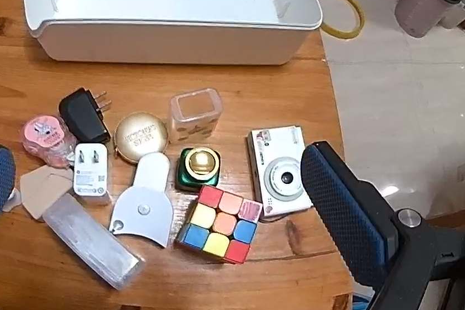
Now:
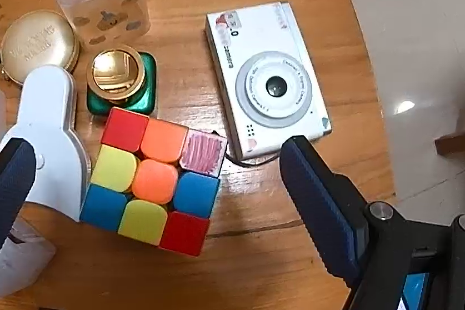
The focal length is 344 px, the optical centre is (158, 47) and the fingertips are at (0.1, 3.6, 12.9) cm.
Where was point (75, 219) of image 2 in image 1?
[164, 245]
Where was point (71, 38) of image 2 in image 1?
[164, 134]
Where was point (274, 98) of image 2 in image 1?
[285, 184]
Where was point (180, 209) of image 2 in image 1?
[236, 238]
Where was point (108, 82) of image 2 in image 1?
[202, 170]
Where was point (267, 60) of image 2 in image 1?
[284, 162]
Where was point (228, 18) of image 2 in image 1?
[263, 134]
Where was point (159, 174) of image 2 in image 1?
[227, 220]
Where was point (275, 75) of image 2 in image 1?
[287, 171]
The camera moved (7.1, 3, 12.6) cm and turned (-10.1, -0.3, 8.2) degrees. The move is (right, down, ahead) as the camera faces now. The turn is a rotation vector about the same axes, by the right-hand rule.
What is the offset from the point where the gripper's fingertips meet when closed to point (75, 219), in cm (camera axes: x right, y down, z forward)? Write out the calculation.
Match in image 1: (164, 245)
Lens distortion: too large to triangulate
Depth ≈ 16.0 cm
Right of the camera ≈ -4.3 cm
Down from the camera ≈ 9.0 cm
Offset = (right, down, depth) - fingertips = (-4.3, 9.0, 16.0) - (0.1, 3.6, 12.9) = (-4.4, 5.4, 3.1) cm
Between the fingers? no
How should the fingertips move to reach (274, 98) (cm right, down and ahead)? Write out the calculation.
Match in image 1: (285, 184)
Lens distortion: too large to triangulate
Depth ≈ 17.6 cm
Right of the camera ≈ 6.3 cm
Down from the camera ≈ 2.8 cm
Offset = (right, down, depth) - fingertips = (6.3, 2.8, 17.6) - (0.1, 3.6, 12.9) = (6.2, -0.8, 4.7) cm
Between the fingers? no
